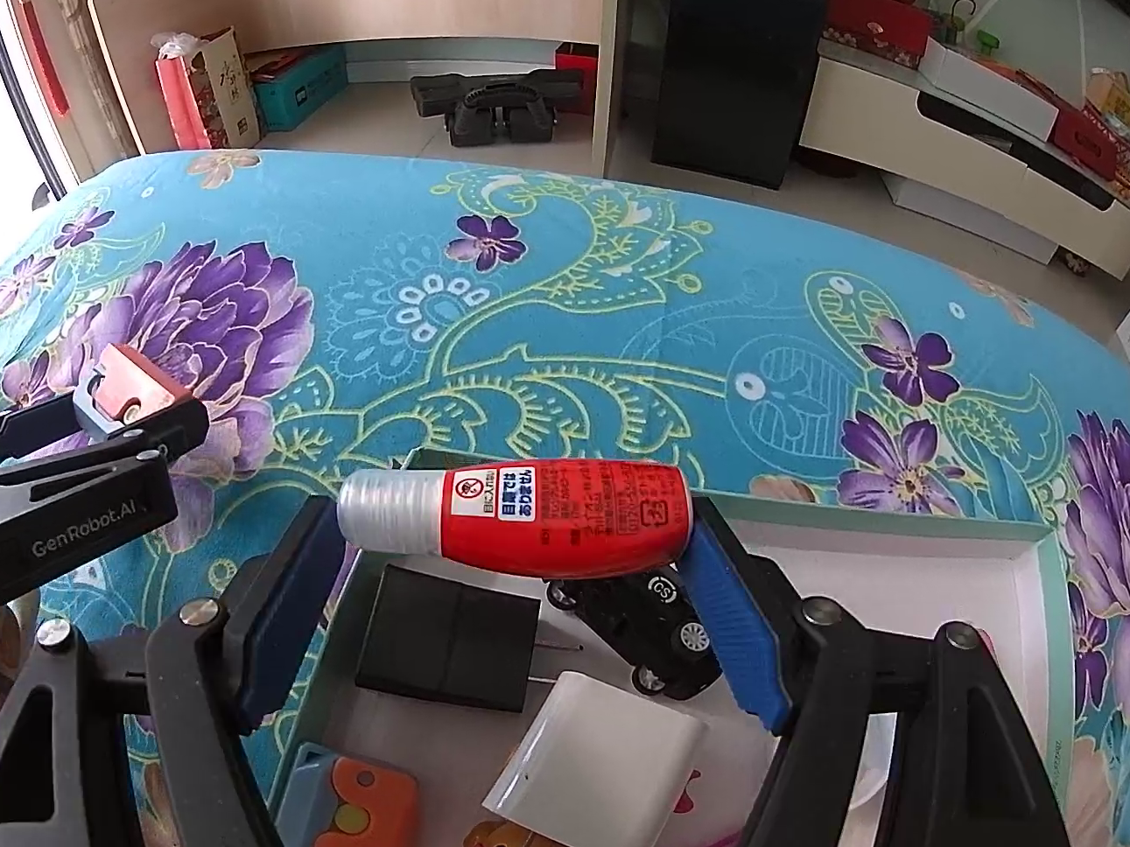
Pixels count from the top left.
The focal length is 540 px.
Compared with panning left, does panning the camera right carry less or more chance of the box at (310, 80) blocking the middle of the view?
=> less
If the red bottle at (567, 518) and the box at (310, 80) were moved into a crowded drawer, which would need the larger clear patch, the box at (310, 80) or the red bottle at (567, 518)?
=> the box
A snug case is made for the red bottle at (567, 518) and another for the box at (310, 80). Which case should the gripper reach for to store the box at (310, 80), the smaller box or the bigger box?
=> the bigger box
